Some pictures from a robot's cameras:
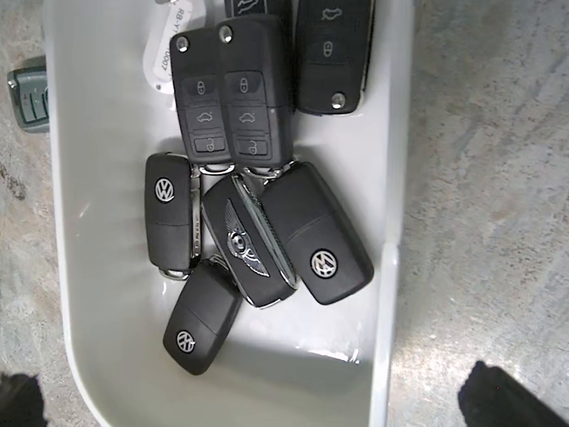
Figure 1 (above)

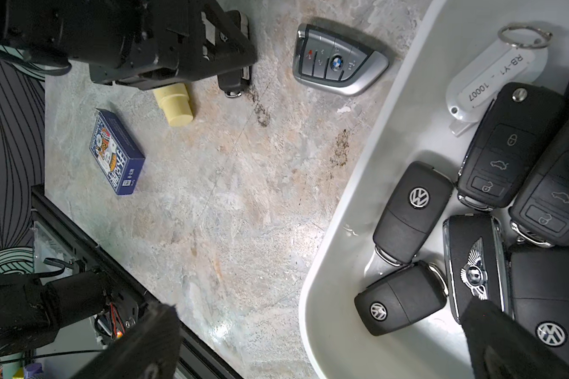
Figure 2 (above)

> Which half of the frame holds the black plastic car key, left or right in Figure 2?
right
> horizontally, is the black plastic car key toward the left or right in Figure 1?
left
